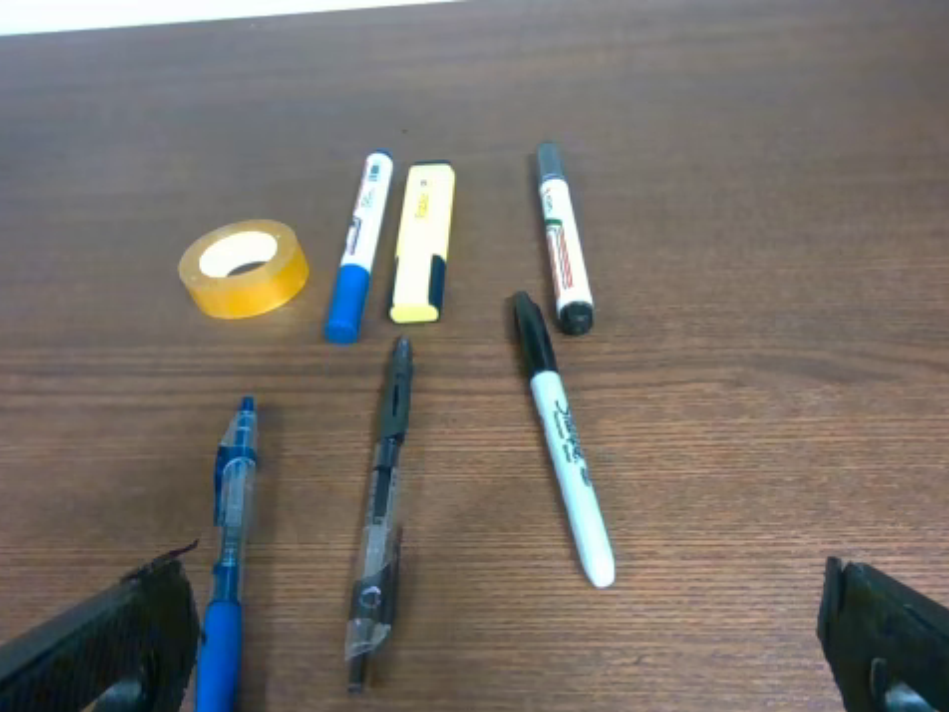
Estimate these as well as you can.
**Question:** the yellow highlighter located at (429, 182), width
Answer in cm. Number only.
**Answer:** 2.5

**Question:** Determine the physical width of the yellow tape roll located at (244, 296). Answer in cm. Number only.
**Answer:** 5.3

